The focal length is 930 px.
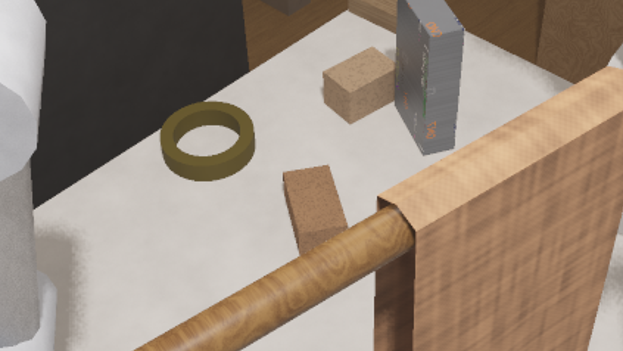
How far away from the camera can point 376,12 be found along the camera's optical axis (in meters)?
1.190

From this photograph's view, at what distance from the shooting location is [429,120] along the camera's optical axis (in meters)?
0.998

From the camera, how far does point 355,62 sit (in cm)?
107.4

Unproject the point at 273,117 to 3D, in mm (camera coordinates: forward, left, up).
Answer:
(1087, 45, 68)

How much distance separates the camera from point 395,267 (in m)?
0.405

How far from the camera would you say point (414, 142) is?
41.34 inches

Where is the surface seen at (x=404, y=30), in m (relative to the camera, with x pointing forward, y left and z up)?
(0.990, -0.097, 0.153)

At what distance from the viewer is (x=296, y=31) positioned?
105.54 inches

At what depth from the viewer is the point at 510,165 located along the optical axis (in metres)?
0.371

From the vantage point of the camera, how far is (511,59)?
3.754 ft

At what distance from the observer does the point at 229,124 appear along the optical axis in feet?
3.514
